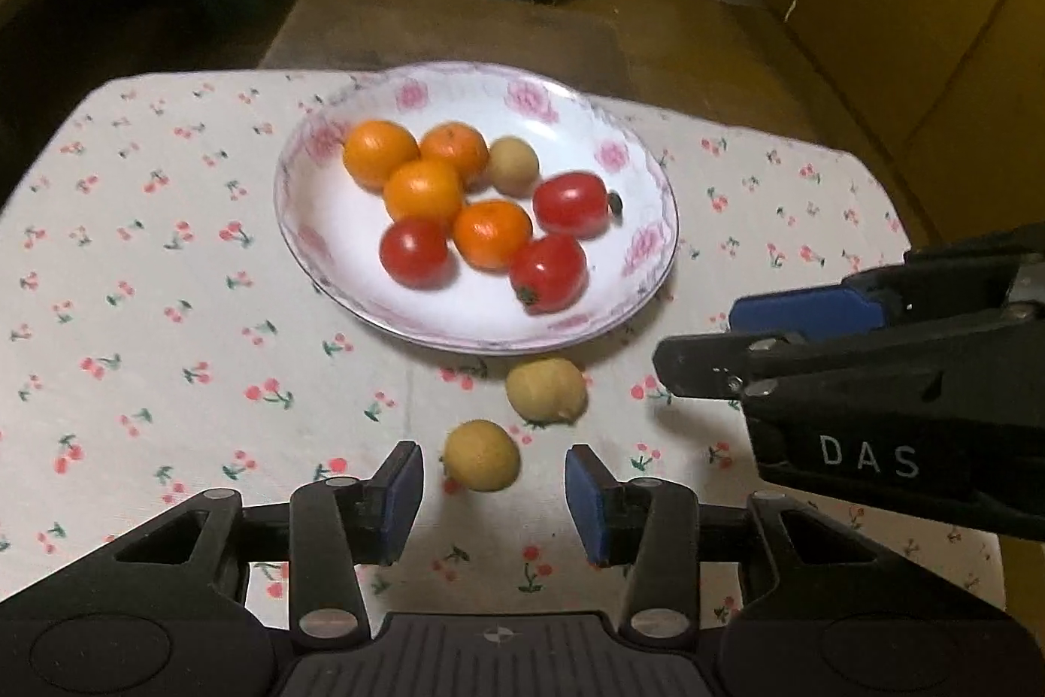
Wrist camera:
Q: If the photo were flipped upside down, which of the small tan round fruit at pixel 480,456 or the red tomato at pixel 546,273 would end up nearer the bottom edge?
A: The red tomato.
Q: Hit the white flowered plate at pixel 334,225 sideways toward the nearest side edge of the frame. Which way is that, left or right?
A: Left.
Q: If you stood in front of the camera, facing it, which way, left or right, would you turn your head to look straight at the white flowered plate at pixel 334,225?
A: Right.
